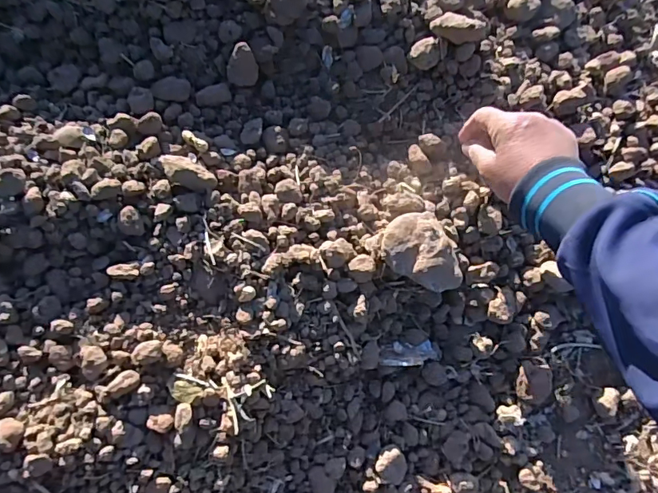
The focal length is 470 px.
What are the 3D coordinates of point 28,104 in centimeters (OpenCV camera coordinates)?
(-26.9, -12.7, 42.3)

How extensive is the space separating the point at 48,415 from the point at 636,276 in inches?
17.33

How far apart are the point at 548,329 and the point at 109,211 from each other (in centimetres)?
43.5

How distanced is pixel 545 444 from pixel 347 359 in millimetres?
228

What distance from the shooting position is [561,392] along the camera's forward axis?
48.7 centimetres

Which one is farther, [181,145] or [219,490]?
[181,145]

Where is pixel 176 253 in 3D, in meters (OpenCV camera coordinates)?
(-0.133, 0.006, 0.413)

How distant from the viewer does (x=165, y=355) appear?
0.401 meters

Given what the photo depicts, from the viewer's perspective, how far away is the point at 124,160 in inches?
16.18

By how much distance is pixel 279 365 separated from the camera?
1.363 ft

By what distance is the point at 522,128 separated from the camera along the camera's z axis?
375mm

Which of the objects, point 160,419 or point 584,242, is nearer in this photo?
point 584,242

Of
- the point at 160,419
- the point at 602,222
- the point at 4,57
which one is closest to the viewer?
the point at 602,222

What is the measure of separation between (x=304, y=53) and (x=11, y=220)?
30.2 centimetres

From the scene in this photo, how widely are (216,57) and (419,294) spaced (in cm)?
30.4

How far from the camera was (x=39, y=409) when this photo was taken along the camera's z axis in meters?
0.380

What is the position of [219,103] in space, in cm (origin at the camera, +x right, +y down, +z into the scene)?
(-10.7, -14.0, 46.3)

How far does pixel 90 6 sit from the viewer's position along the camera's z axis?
1.387 feet

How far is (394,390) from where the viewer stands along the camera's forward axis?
46.3cm

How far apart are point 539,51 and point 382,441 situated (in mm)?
430

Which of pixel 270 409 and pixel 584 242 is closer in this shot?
pixel 584 242

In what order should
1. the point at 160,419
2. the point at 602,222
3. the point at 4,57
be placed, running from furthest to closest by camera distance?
the point at 4,57 → the point at 160,419 → the point at 602,222

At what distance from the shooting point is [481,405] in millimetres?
475
